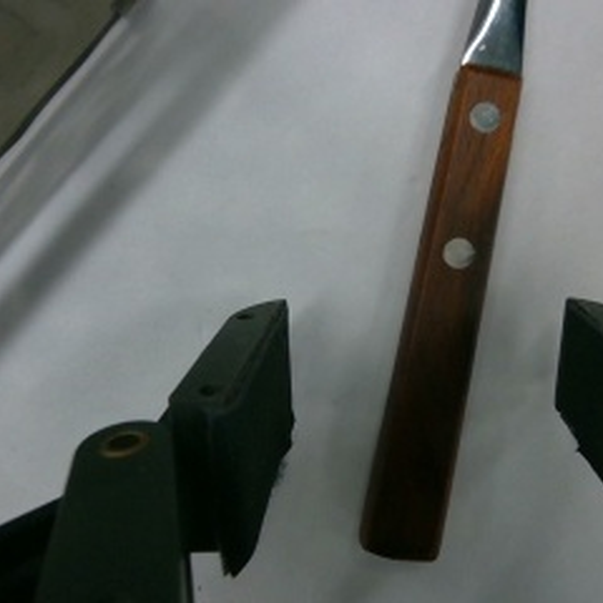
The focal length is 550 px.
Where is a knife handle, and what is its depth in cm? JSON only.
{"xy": [403, 526], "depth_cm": 10.1}
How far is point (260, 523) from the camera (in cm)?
7.3
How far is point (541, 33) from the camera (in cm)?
11.3
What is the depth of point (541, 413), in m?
0.114
